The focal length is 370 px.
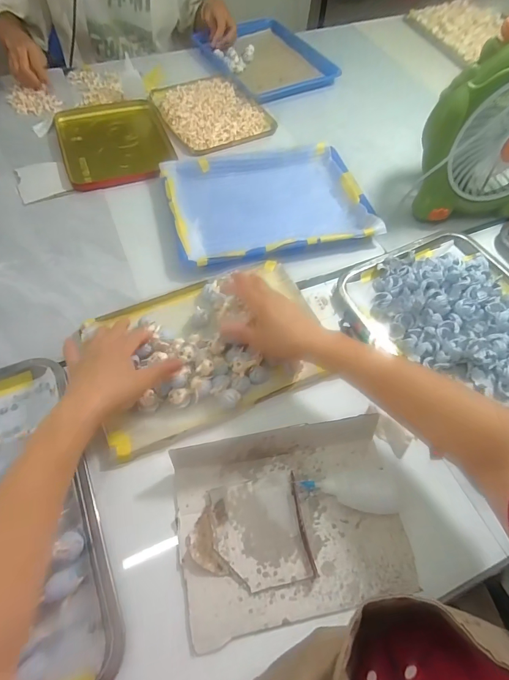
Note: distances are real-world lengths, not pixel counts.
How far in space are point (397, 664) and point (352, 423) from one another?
0.695 ft

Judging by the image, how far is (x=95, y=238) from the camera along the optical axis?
2.009 ft

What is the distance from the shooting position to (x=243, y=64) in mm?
887

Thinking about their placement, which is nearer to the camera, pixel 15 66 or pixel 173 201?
pixel 173 201

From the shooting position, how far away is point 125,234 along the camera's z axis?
0.62 m

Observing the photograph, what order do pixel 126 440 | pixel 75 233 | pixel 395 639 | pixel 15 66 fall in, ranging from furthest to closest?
pixel 15 66 → pixel 75 233 → pixel 126 440 → pixel 395 639

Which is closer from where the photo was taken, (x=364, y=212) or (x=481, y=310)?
(x=481, y=310)

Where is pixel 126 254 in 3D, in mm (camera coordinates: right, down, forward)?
(-205, -137, 596)

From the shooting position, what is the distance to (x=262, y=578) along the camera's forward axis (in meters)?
0.37

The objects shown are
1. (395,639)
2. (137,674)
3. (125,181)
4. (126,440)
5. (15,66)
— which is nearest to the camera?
(395,639)

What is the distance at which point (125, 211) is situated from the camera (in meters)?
0.65

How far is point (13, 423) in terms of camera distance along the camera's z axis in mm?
439

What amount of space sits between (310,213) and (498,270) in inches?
12.43

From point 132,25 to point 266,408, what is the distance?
43.40 inches

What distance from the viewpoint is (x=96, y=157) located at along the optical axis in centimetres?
72.1

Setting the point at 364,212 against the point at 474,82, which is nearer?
the point at 474,82

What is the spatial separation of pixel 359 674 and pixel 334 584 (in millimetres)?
124

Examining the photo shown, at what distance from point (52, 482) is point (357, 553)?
1.001 feet

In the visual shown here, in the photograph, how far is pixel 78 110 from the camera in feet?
2.60

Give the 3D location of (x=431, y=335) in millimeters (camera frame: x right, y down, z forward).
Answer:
(241, -6, 506)

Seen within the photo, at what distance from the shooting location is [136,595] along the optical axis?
1.153 feet

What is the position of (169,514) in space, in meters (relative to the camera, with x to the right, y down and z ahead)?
(-0.091, 0.185, 0.393)

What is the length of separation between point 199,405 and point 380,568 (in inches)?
10.32
